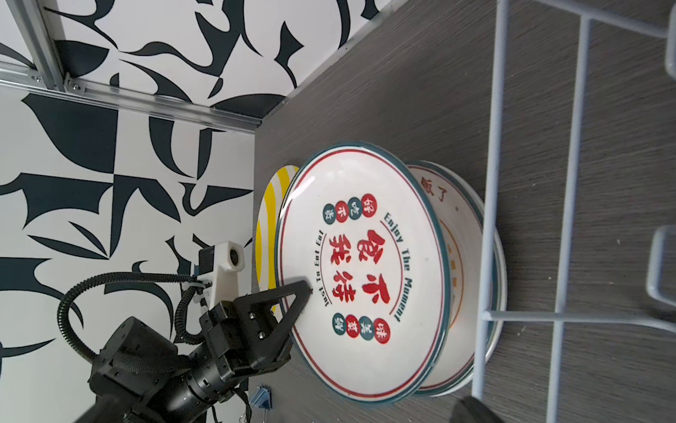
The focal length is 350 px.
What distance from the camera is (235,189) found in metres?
0.81

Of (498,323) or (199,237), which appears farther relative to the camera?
(199,237)

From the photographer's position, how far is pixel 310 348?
13.18 inches

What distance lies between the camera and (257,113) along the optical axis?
81.0 cm

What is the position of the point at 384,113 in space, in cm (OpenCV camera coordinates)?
(5.2, -10.9, 42.7)

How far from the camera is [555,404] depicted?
0.685 ft

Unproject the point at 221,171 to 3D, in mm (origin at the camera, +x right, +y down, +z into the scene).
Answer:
(-283, -89, 800)

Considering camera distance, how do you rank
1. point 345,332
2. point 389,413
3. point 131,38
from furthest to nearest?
point 131,38 → point 389,413 → point 345,332

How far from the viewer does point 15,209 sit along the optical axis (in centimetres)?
57.1

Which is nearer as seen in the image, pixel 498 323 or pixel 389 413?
pixel 498 323

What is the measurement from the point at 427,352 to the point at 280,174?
45.1 centimetres

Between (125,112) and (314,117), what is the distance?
43.6cm

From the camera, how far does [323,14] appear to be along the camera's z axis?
489 millimetres

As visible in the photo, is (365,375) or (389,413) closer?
(365,375)

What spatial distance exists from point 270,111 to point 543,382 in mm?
701

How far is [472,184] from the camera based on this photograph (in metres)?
0.32

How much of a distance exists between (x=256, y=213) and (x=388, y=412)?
0.49 meters

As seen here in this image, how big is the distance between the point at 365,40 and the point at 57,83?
563mm

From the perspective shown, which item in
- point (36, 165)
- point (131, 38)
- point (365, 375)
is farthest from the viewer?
point (36, 165)

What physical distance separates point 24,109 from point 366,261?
0.72 meters

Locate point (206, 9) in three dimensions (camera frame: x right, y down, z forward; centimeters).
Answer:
(-18.7, -26.4, 46.9)

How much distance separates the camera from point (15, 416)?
547 millimetres

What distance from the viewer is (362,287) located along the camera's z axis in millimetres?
296
